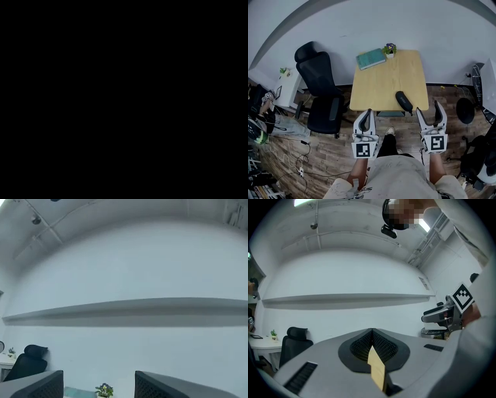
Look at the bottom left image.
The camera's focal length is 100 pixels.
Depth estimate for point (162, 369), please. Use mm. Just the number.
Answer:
590
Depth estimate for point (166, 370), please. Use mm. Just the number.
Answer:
580
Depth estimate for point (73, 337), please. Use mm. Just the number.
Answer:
820
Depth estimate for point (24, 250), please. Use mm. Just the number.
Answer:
1700
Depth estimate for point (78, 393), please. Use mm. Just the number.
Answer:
429
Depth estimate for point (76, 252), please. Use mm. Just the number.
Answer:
1391
